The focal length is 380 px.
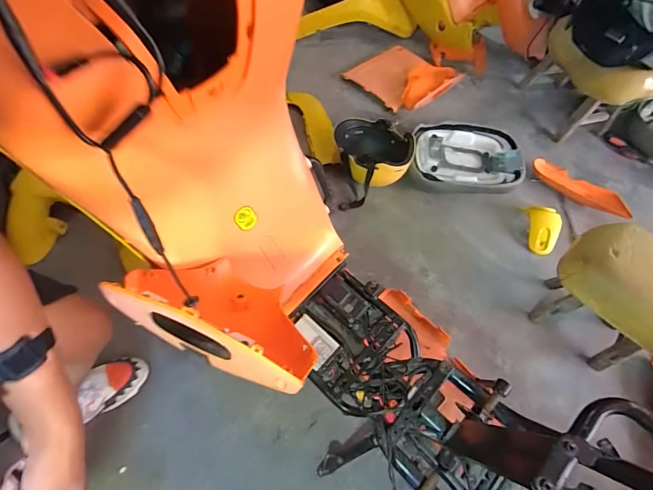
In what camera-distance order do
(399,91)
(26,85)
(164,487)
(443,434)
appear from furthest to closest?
(399,91)
(164,487)
(443,434)
(26,85)

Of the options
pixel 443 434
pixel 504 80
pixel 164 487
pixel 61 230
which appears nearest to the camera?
pixel 443 434

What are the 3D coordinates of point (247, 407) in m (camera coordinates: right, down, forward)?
(-0.188, 0.385, 0.897)

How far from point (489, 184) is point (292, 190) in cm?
77.5

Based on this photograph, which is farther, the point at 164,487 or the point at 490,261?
the point at 490,261

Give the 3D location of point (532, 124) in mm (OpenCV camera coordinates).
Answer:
(788, -462, 1448)

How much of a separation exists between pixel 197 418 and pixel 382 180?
821 millimetres

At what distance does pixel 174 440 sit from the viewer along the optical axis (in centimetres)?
85.7

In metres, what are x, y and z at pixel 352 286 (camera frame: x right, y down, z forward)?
(0.055, 0.088, 0.799)

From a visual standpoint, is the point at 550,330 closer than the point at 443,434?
No

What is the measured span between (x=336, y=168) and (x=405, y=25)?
0.83m

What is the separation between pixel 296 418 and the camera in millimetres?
896

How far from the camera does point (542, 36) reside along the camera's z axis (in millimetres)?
1462

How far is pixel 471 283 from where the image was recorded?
110.0 centimetres

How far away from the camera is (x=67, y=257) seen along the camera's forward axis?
105.9 cm

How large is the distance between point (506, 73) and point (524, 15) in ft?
0.70

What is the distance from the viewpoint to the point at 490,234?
1.23 m

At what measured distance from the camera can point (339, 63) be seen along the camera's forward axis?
5.006ft

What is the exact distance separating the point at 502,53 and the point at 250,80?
1.65 meters

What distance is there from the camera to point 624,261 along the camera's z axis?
832 millimetres

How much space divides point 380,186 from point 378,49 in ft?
2.42

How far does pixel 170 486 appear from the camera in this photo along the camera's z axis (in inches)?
32.03

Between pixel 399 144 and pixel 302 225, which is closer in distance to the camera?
pixel 302 225
